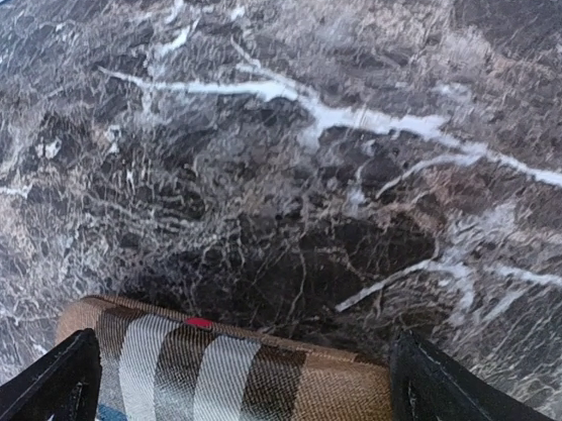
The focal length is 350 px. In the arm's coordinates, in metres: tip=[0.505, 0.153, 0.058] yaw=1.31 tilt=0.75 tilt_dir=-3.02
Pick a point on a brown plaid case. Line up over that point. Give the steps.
Brown plaid case: at (175, 365)
Spot straight below the gripper: (261, 342)
Gap right in the image ≈ -0.028 m
Gap up in the image ≈ -0.009 m
Image right, in the arm's axes = (cos(yaw), sin(yaw)) = (cos(1.31), sin(1.31)) = (0.258, 0.966)
Image up, in the arm's axes = (-sin(yaw), cos(yaw)) = (-0.966, 0.258)
Move = gap right * image right + gap up * image up = -0.028 * (0.258, 0.966) + (-0.009) * (-0.966, 0.258) = (0.001, -0.029) m
Target = tip + move = (0.505, 0.153) + (0.001, -0.029) = (0.506, 0.124) m
Length of the move = sqrt(0.001^2 + (-0.029)^2) = 0.029 m
Lined up before the move (within 0.02 m)? 0.029 >= 0.02, so no
